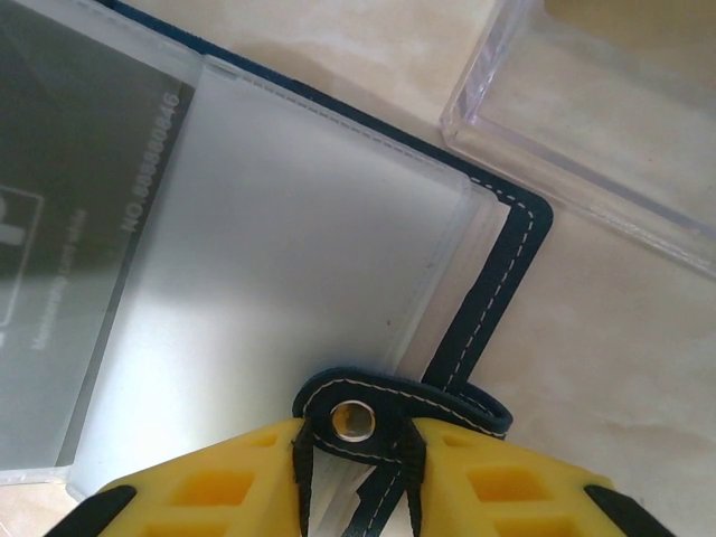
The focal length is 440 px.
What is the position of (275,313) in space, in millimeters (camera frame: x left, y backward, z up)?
(18, -95, -9)

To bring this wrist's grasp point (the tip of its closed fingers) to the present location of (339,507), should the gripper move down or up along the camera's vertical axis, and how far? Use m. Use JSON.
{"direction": "down", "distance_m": 0.019}

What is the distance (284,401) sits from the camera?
98 mm

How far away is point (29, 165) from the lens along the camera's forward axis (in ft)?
0.308

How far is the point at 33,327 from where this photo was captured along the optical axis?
0.315ft

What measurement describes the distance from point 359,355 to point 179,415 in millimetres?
44

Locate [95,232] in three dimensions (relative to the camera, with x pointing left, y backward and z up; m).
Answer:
(0.058, -0.096, 0.009)

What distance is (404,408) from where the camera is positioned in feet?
0.292

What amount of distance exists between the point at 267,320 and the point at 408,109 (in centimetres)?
5.4

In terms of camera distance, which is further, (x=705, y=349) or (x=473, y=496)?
(x=705, y=349)

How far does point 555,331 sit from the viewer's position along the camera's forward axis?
9.3cm

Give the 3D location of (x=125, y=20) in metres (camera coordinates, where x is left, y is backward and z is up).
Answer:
(0.049, -0.092, 0.053)

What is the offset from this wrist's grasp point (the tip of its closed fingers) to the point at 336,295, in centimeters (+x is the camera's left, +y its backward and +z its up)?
(0.5, 0.0, 3.1)

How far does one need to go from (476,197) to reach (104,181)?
0.079 meters

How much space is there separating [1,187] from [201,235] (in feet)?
0.145

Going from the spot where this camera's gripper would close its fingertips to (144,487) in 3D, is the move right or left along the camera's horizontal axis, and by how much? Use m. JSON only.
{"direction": "left", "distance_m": 0.032}

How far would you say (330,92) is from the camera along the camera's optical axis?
9.3 centimetres

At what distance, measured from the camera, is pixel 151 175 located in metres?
0.094

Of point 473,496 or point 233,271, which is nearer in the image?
point 473,496

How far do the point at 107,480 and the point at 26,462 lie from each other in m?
0.018

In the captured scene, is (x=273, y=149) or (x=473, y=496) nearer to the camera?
(x=473, y=496)

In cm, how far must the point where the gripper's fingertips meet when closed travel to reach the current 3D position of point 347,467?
1.1

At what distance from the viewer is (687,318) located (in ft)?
0.294

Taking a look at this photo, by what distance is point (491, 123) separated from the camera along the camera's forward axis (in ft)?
0.295

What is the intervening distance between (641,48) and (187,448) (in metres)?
0.127
